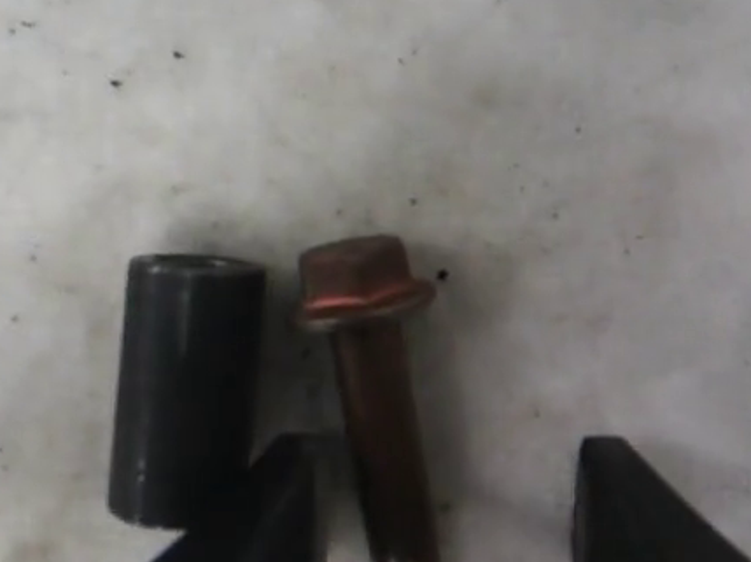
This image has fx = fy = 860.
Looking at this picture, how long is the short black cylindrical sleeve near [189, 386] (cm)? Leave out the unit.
3.4
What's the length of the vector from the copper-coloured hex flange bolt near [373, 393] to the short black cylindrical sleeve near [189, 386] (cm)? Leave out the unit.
2.3
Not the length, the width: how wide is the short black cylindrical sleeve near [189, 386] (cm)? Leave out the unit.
1.7
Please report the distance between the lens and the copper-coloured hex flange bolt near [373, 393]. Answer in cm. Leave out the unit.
11.3
